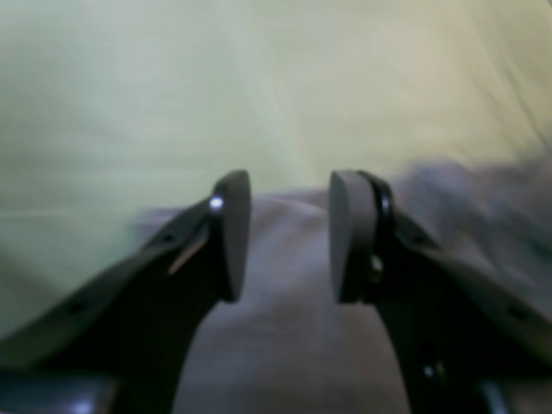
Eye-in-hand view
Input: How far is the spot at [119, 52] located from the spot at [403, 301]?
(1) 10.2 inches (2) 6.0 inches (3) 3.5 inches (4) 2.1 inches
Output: 1
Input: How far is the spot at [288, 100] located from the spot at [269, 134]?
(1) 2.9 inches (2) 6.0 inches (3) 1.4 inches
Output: 3
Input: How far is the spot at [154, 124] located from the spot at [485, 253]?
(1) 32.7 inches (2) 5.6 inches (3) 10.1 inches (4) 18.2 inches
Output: 3
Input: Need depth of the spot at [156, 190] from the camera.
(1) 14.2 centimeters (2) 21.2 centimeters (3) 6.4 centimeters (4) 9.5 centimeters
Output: 2
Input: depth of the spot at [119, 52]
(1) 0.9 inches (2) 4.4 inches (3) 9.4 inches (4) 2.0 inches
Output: 3
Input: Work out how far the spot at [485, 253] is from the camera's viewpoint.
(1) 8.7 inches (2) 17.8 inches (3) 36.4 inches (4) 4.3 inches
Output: 1
